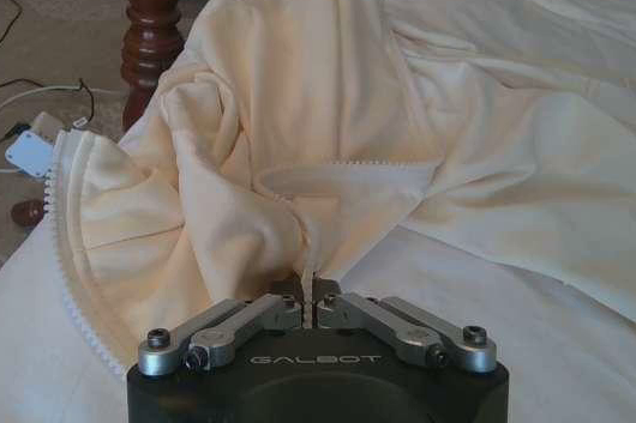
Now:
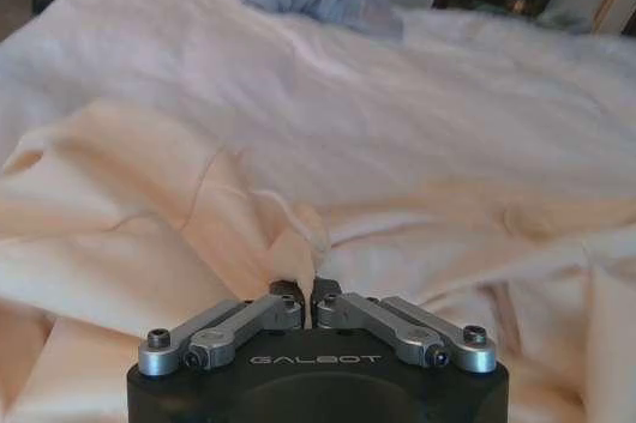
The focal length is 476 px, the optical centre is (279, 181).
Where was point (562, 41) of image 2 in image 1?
out of view
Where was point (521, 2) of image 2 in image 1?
out of view
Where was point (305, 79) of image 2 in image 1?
[536, 16]
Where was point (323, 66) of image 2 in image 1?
[554, 8]
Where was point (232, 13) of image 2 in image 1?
out of view
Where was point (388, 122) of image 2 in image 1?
[629, 63]
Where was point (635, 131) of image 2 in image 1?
out of view
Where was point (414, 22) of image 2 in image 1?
out of view
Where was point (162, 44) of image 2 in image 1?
out of view
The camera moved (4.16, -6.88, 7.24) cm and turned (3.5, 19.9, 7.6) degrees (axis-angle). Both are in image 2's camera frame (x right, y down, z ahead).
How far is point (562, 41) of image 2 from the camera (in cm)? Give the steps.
Same point in image 1: out of view, so can't triangulate
Estimated depth ≈ 143.0 cm
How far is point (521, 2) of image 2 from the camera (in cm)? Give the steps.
Same point in image 1: out of view, so can't triangulate
Estimated depth ≈ 241.4 cm
